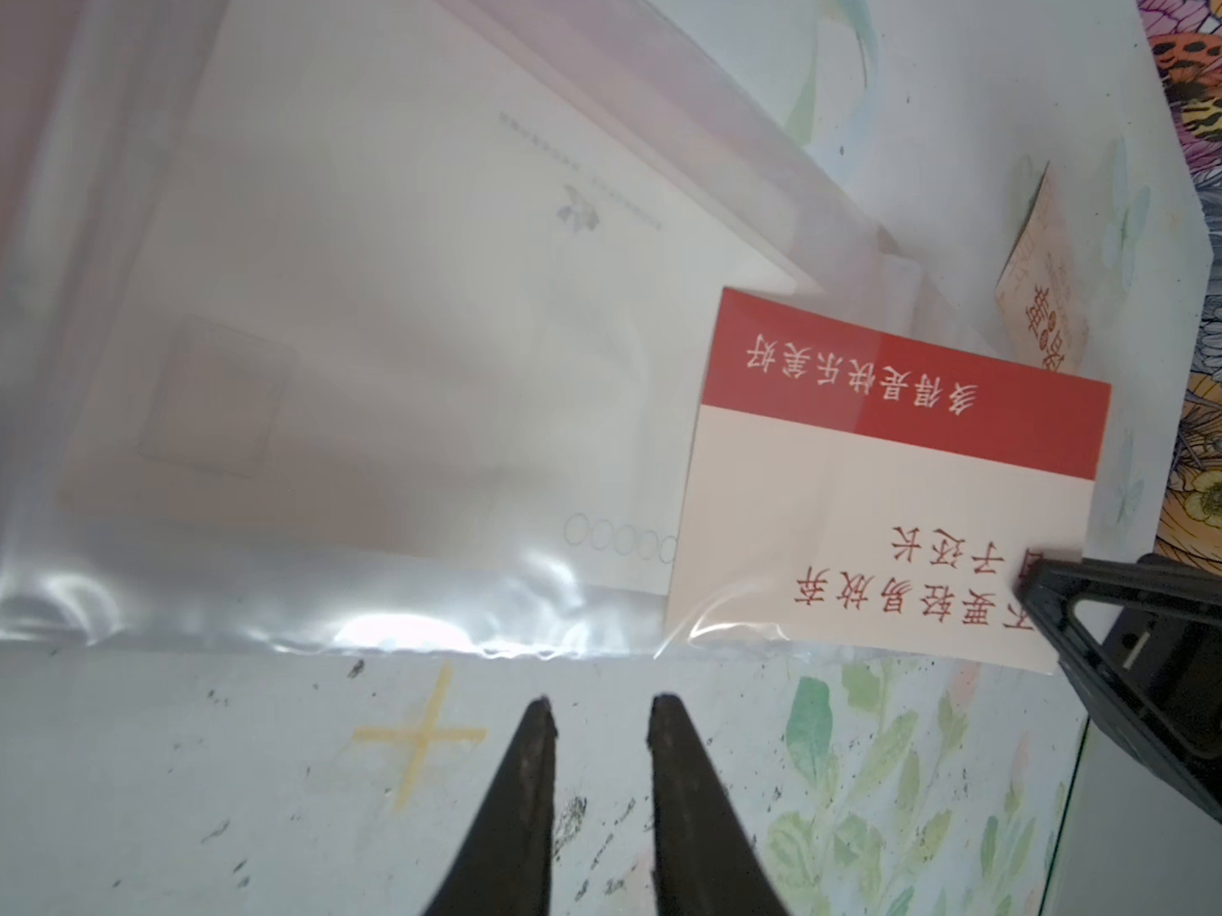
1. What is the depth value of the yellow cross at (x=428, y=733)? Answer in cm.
13.5 centimetres.
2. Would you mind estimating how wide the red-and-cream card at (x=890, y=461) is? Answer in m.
0.095 metres.
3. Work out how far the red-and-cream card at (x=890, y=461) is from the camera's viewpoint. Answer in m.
0.182 metres.
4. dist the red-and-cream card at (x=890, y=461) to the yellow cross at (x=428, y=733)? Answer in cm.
15.2 centimetres.
